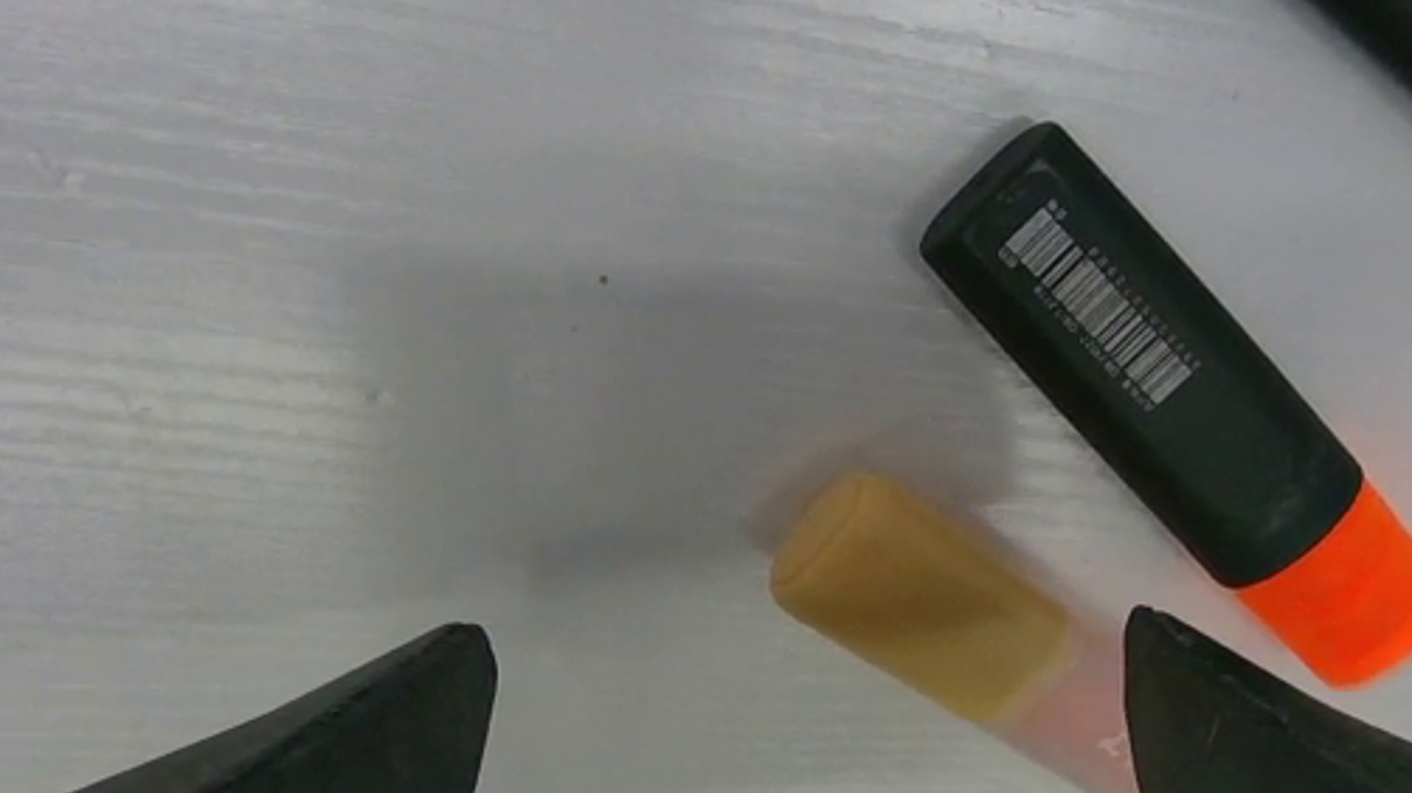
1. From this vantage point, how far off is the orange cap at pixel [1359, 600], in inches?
6.8 in.
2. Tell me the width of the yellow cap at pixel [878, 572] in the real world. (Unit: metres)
0.023 m.
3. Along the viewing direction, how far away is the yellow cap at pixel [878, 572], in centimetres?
15.3 cm.
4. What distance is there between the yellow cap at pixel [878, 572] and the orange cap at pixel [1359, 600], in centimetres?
7.8 cm.
